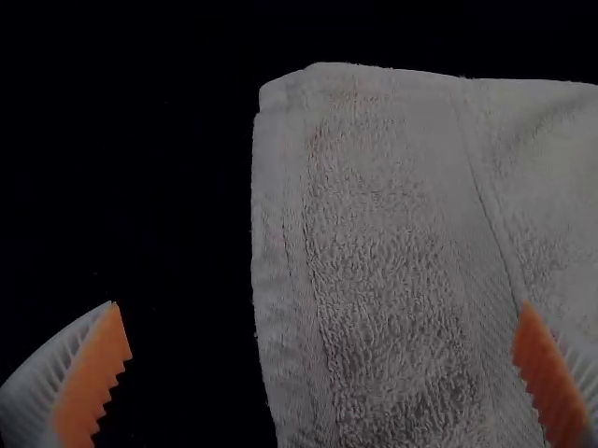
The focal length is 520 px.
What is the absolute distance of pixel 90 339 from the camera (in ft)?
0.335

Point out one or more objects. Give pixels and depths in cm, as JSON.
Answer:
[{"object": "towel", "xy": [393, 251], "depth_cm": 16.3}]

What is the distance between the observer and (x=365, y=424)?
140mm

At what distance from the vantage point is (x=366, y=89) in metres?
0.189

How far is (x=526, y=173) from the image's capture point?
0.179 meters

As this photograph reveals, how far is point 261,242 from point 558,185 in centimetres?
11.3

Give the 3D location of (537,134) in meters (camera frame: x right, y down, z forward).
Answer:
(0.085, -0.040, 0.188)

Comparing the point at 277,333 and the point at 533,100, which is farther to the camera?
the point at 533,100

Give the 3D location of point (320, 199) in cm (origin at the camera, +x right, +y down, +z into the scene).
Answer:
(-0.2, -1.1, 16.8)

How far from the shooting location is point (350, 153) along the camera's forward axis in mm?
176

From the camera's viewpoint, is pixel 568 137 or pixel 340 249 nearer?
pixel 340 249

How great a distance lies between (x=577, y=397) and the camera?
87 millimetres

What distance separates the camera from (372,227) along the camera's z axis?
0.542ft

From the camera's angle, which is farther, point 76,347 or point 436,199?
point 436,199

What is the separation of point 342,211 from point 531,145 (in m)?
0.082

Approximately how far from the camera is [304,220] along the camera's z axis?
0.165 meters

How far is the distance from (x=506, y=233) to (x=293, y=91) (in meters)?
0.093
